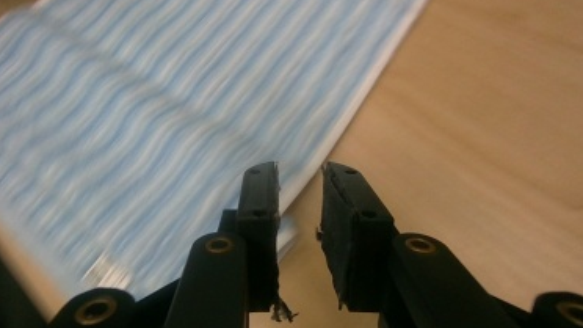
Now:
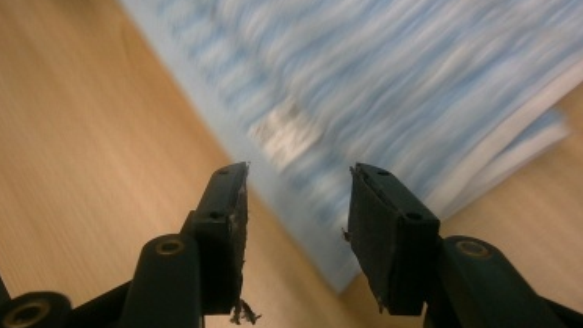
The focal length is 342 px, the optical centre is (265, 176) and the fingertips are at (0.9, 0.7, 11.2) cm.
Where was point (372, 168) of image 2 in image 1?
[341, 167]
